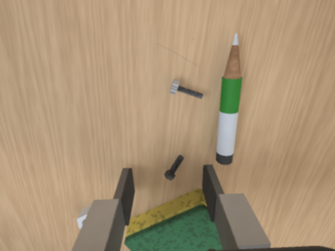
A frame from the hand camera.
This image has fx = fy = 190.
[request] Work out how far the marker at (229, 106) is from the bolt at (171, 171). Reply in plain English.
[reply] The 3D distance between the marker at (229, 106) and the bolt at (171, 171) comes to 6.5 centimetres.
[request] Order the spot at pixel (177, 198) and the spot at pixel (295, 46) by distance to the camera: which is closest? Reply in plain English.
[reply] In the depth comparison of the spot at pixel (177, 198) and the spot at pixel (295, 46), the closer one is the spot at pixel (295, 46).
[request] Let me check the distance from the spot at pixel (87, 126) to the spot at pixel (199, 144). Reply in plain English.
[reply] The straight-line distance between the spot at pixel (87, 126) and the spot at pixel (199, 144) is 8.3 centimetres.
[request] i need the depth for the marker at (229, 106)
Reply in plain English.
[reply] The marker at (229, 106) appears at a camera distance of 12.0 centimetres.
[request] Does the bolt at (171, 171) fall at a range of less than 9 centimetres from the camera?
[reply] no
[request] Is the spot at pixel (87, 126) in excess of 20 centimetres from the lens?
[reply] no
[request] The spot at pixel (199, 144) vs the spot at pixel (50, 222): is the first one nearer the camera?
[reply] yes
